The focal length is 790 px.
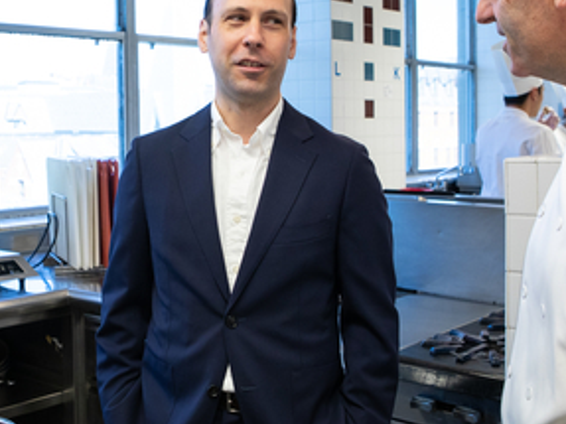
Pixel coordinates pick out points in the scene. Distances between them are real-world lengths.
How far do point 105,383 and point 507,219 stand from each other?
111 centimetres

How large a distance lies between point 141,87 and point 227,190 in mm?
3234

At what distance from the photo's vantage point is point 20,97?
407 centimetres

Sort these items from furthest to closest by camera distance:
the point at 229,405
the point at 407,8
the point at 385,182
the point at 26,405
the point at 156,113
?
1. the point at 407,8
2. the point at 385,182
3. the point at 156,113
4. the point at 26,405
5. the point at 229,405

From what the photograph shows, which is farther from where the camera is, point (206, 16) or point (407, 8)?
point (407, 8)

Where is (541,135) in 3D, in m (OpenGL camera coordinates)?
(1.46, 0.45, -4.77)

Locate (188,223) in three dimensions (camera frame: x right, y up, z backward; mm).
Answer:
(-194, -24, -1616)

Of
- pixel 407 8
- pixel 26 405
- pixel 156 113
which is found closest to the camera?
pixel 26 405

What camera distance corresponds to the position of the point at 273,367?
61.3 inches

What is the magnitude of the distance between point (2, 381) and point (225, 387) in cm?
153

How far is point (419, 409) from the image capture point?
7.38 feet

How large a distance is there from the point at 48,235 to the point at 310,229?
222cm

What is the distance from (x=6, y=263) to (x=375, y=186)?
1.72 metres

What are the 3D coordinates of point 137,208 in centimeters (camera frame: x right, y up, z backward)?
(-31, 1, -169)

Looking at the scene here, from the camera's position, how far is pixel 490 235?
2.84 m

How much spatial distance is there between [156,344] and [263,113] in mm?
542

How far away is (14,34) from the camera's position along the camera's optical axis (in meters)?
3.98

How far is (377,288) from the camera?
1648 mm

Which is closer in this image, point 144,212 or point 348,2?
point 144,212

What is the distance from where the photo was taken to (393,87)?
5.96 metres

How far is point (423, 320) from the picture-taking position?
2669 millimetres

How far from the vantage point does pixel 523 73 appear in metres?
1.26

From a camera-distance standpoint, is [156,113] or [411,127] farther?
[411,127]
